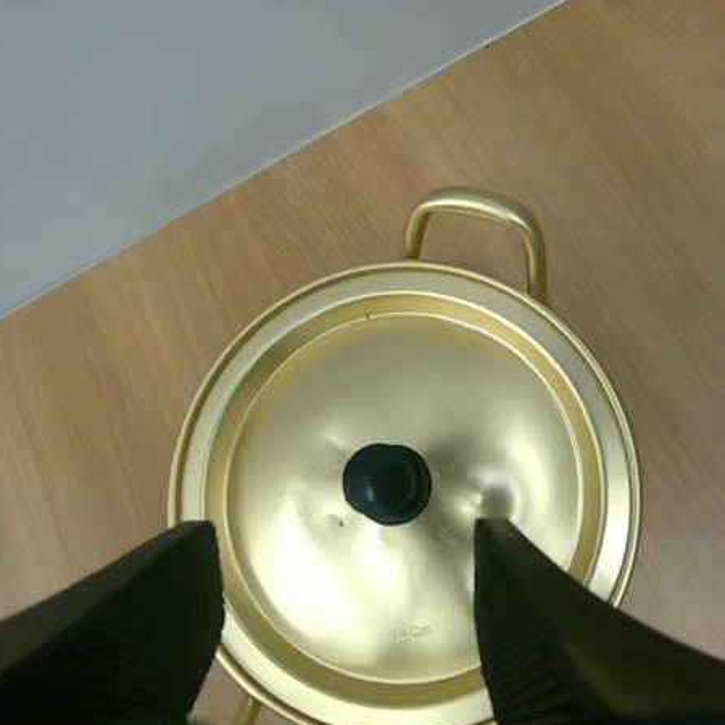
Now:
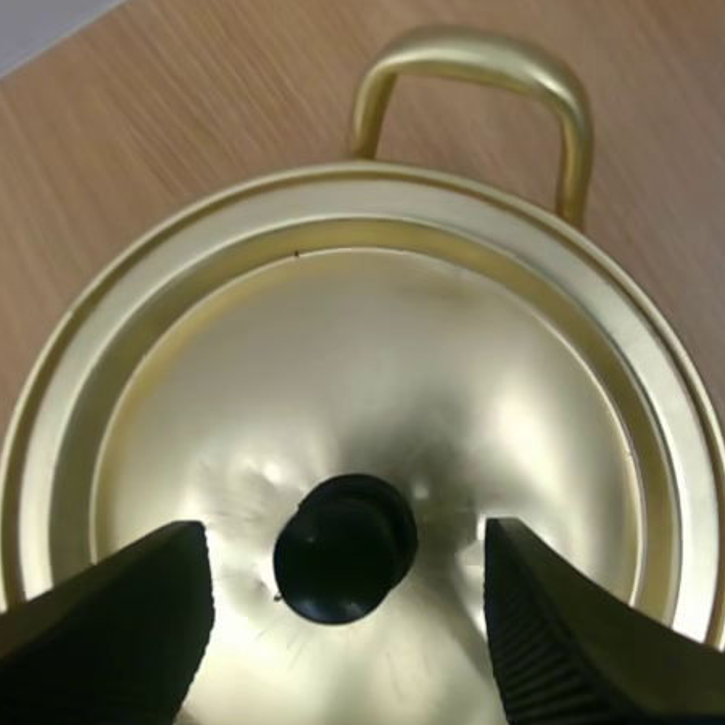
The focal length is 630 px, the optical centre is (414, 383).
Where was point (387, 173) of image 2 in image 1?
[425, 268]
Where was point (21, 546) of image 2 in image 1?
[183, 489]
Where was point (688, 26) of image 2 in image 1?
[642, 180]
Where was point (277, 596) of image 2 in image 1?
[341, 522]
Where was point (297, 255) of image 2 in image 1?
[367, 316]
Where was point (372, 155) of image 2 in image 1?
[417, 257]
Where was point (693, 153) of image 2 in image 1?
[647, 263]
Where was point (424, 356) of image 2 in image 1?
[443, 377]
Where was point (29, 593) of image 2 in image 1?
[185, 519]
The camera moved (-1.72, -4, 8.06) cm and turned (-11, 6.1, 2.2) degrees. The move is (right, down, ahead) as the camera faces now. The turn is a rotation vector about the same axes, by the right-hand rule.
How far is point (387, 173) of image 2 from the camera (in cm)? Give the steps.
In image 1: (425, 268)
Lens distortion: small
With the camera's turn undone = (425, 268) rotated by (11, -6.1, -2.2) degrees = (349, 137)
Parallax in x = 349 - 387 = -38 px
Pixels from centre = 349 - 414 = -65 px
Depth = (focal length * move right - pixels from centre * move ahead) / parallax = (630 * (-1.72) - (-65) * 8.06) / (-38) = (-1083.6 - (-523.9)) / (-38) = -559.7 / (-38) = 14.7 cm
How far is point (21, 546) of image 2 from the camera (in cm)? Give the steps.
In image 1: (183, 489)
Lens distortion: small
With the camera's turn undone = (183, 489) rotated by (11, -6.1, -2.2) degrees = (110, 379)
Parallax in y = 379 - 546 = -167 px
Pixels from centre = 379 - 383 = -4 px
Depth = (focal length * move down - pixels from centre * move ahead) / parallax = (630 * (-4) - (-4) * 8.06) / (-167) = (-2520 - (-32.24)) / (-167) = -2487.76 / (-167) = 14.9 cm
